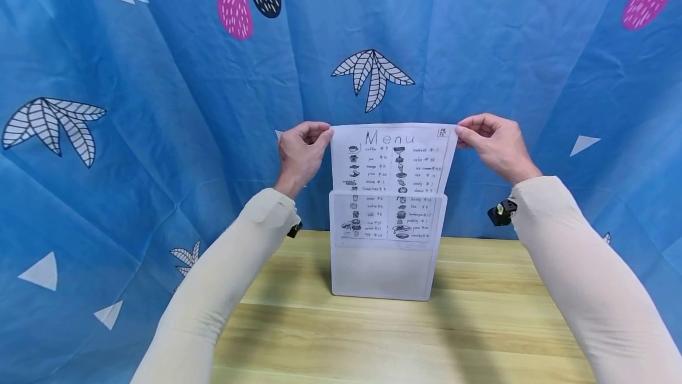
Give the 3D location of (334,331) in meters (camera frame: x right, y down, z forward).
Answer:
(-0.015, 0.336, 0.590)

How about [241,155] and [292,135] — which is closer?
[292,135]

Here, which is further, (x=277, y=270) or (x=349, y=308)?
(x=277, y=270)

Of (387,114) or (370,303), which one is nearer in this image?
(387,114)

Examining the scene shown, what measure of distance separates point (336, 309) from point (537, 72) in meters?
0.65

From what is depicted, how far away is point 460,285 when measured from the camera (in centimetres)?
67.6

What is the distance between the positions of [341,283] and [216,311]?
0.38m

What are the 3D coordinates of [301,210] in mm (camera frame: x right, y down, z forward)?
(-112, 57, 757)

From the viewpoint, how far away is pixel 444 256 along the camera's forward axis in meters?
0.76

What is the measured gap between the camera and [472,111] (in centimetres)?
51.6

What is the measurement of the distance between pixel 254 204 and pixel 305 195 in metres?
0.36

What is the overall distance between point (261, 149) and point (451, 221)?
552 mm

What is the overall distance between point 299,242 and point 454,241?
1.505 feet

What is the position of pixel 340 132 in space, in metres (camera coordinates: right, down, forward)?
(-0.001, -0.108, 0.445)

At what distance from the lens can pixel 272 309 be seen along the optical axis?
63.5 centimetres

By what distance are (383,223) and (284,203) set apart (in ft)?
0.87

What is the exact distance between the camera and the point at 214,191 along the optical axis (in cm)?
74.2

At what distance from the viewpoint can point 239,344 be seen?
57.6cm

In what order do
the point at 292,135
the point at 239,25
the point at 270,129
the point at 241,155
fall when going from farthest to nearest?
the point at 241,155 → the point at 270,129 → the point at 239,25 → the point at 292,135

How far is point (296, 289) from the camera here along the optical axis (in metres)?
0.67

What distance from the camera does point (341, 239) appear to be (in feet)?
1.91

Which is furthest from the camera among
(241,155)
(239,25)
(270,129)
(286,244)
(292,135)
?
(286,244)

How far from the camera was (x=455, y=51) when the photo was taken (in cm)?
44.8
